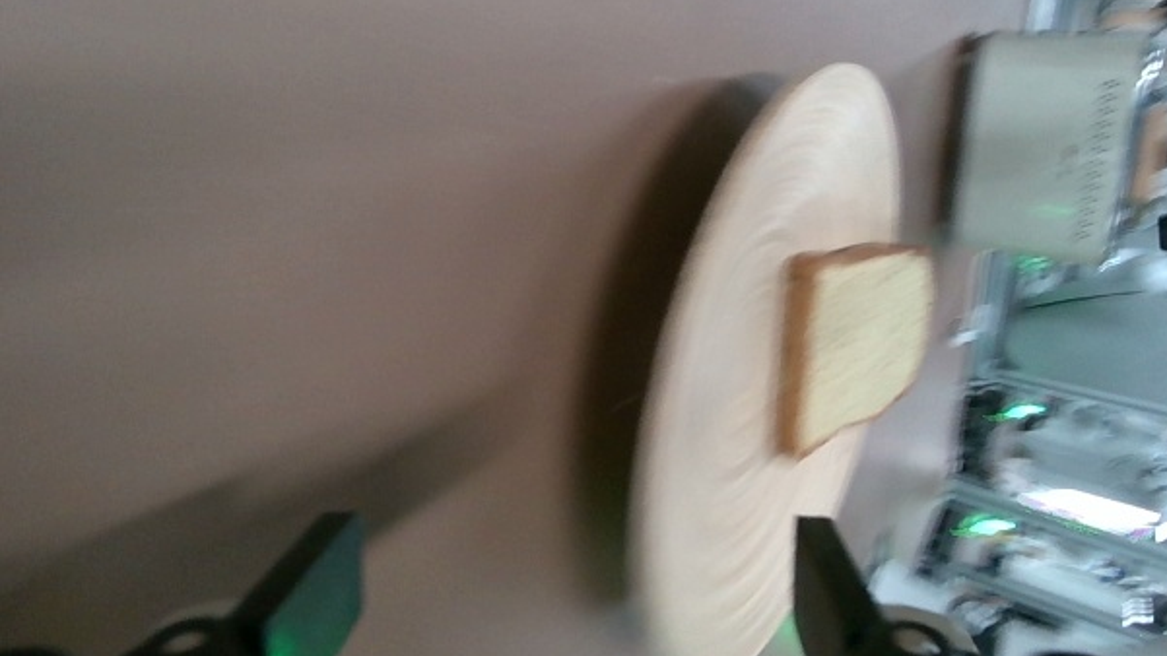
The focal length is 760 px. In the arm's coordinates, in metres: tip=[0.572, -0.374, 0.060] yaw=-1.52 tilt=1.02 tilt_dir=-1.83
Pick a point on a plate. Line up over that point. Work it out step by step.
Plate: pixel (748, 416)
Spot straight below the gripper: (375, 440)
Gap right in the image ≈ 0.193 m
Gap up in the image ≈ -0.090 m, after correcting for the viewing angle (in raw pixels, the point is above the landing spot)
Image right, in the arm's axes = (cos(yaw), sin(yaw)) = (cos(-1.52), sin(-1.52)) = (0.051, -0.999)
Image up, in the arm's axes = (-sin(yaw), cos(yaw)) = (0.999, 0.051)
Move = gap right * image right + gap up * image up = 0.193 * (0.051, -0.999) + (-0.090) * (0.999, 0.051) = (-0.080, -0.197) m
Goal = tip + move = (0.572, -0.374) + (-0.080, -0.197) = (0.492, -0.571) m
Distance to move = sqrt((-0.080)^2 + (-0.197)^2) = 0.213 m
Already lined up (within 0.02 m)? 0.213 >= 0.02, so no
